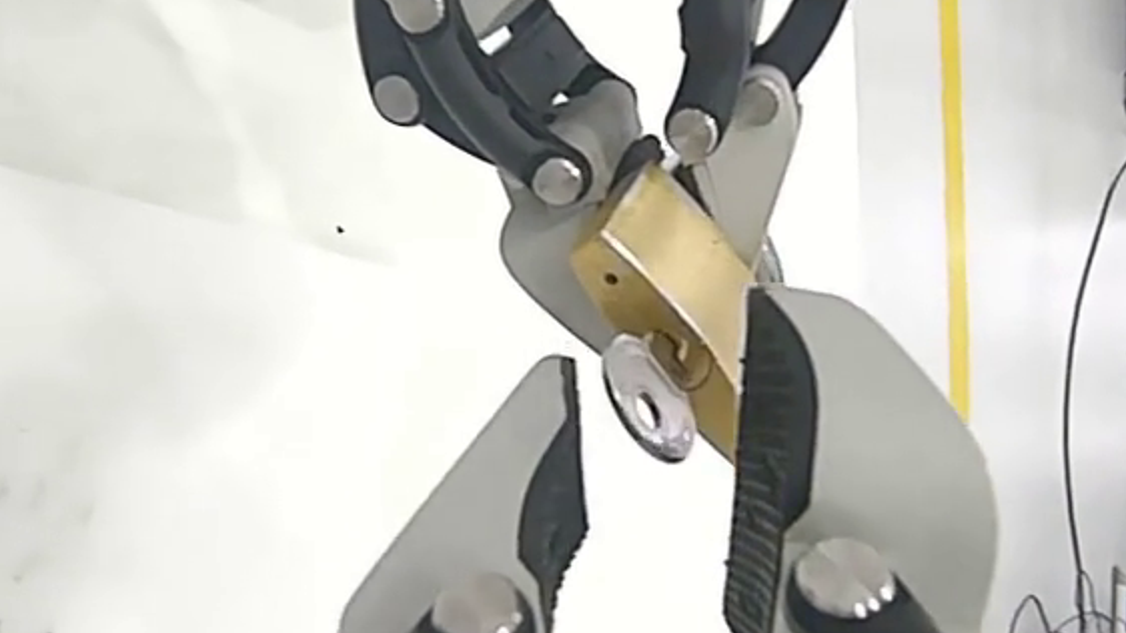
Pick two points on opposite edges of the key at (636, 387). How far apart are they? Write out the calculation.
Actual span ≈ 2.1 cm
Opposite edges: (606, 348), (689, 456)
Span in the image = √((689 − 606)² + (456 − 348)²) = 136 px
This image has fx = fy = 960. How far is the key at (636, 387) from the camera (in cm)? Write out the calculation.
Depth = focal length × actual span / span in the image = 960 × 2.1 / 136 = 14.8 cm
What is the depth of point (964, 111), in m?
2.242
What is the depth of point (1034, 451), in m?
2.567
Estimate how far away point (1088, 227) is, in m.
2.778
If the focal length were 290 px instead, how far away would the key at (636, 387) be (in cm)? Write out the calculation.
Depth = focal length × actual span / span in the image = 290 × 2.1 / 136 = 4.5 cm
